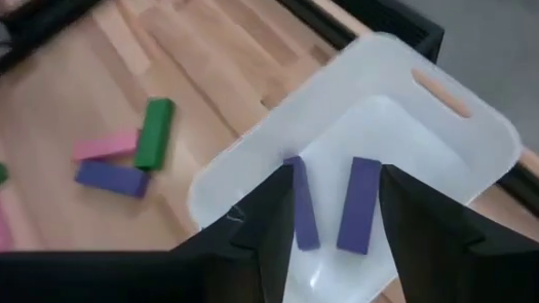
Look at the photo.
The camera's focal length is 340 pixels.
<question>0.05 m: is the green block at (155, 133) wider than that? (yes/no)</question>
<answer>No.</answer>
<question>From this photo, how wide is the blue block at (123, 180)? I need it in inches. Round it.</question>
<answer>Something like 1 in.</answer>
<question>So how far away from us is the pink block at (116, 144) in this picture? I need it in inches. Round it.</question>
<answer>It's roughly 13 in from the lens.</answer>
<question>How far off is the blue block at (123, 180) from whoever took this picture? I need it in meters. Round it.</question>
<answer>Maybe 0.32 m.</answer>
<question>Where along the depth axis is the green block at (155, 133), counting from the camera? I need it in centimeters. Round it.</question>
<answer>Estimated at 34 cm.</answer>
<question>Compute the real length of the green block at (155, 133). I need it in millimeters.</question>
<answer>My estimate is 75 mm.</answer>
